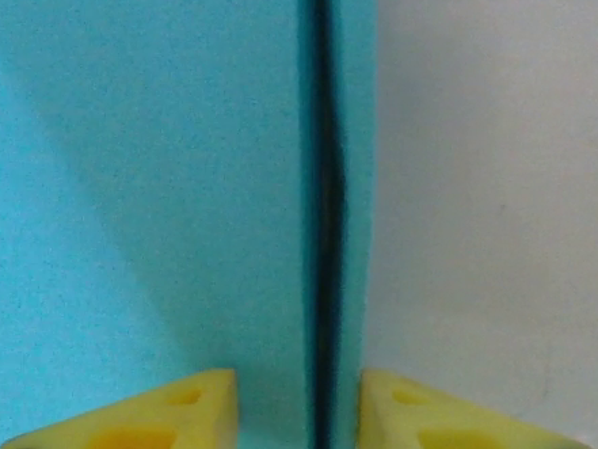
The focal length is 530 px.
depth of pixel [193, 125] ... 4.3 in.
measured depth of pixel [593, 364] ... 4.3 in.
pixel [469, 280] depth from viewpoint ... 4.3 in.
pixel [595, 205] depth estimate ... 4.0 in.
estimated depth of pixel [300, 436] ... 4.4 in.
